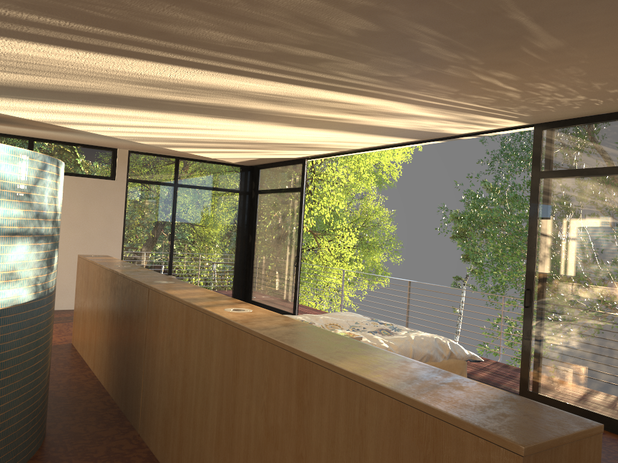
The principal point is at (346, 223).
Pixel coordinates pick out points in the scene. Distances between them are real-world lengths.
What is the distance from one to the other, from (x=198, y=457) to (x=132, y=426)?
1.26m

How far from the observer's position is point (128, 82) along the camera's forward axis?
197 cm

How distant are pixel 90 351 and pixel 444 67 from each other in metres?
4.36

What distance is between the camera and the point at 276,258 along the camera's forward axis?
28.5 feet

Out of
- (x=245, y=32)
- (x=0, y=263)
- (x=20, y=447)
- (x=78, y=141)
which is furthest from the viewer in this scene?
(x=78, y=141)

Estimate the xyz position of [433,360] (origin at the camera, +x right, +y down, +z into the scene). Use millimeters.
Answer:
(654, 1034, 4029)

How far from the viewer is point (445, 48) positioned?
176cm

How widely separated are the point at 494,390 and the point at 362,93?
1.54 meters

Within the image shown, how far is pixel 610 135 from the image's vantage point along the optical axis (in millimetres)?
4225

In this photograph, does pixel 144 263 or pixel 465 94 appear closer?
pixel 465 94

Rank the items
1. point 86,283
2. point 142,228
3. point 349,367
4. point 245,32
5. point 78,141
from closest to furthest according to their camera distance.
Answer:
point 245,32
point 349,367
point 86,283
point 78,141
point 142,228

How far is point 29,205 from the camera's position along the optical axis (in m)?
2.84

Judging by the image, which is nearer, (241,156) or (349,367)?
(349,367)

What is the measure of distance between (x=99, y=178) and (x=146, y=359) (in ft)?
18.3

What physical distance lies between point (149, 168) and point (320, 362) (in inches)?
301

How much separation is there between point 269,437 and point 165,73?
139cm

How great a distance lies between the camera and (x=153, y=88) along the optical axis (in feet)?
6.93

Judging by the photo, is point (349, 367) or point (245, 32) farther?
point (349, 367)

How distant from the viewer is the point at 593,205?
4304 mm

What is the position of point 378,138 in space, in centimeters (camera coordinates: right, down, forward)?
(32, -85, 536)

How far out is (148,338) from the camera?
342 cm

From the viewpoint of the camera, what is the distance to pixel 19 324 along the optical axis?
2.82 metres

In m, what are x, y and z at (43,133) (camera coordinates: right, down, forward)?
(-2.83, -0.84, 4.98)
